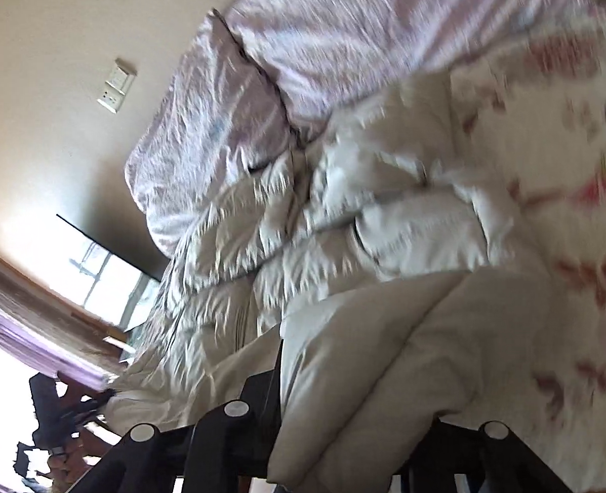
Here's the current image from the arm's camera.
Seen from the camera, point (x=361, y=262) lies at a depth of 9.0 inches.
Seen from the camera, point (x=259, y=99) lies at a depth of 21.5 inches.
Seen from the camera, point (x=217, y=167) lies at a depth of 25.1 inches.
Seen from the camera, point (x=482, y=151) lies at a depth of 9.5 inches.
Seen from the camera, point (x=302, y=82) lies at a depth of 19.0 inches.
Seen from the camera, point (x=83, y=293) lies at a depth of 110.5 inches.
